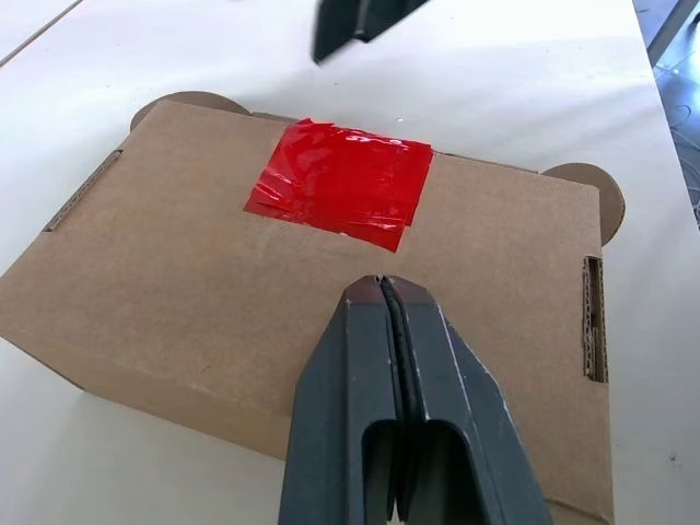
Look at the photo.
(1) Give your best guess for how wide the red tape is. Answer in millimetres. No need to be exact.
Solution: Roughly 44 mm
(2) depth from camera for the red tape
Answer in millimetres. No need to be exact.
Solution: Roughly 119 mm
